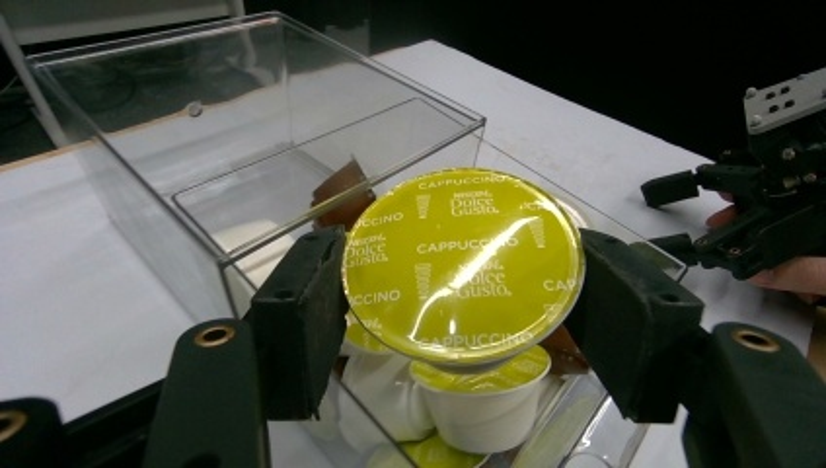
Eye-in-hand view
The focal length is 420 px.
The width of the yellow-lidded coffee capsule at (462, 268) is 2 in.
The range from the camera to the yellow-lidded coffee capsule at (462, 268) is 4 in.
